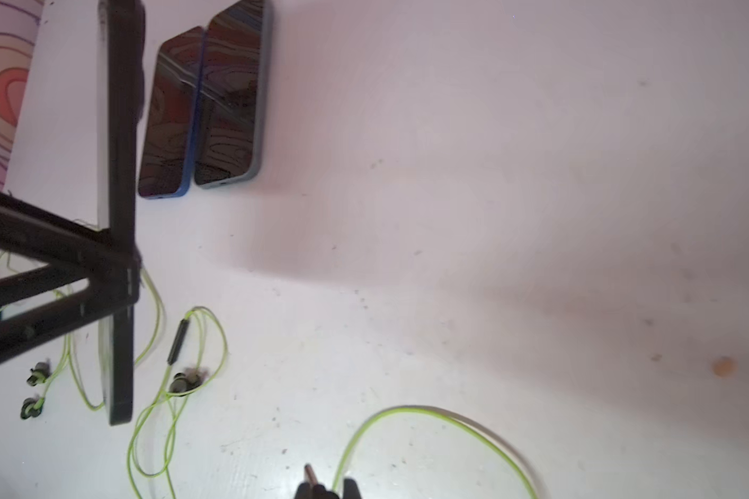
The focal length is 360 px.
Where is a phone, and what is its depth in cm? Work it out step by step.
Location: (163, 180)
Edges: (162, 198), (183, 33)
Size in pixels = sqrt((183 - 162)^2 + (198 - 33)^2) = 166 px
True size ≈ 15.5 cm
Distance = focal length * true size / size in pixels = 360 * 15.5 / 166 = 33.6 cm
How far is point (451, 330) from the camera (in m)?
0.194
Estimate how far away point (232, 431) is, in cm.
26.2
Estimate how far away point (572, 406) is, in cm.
16.3
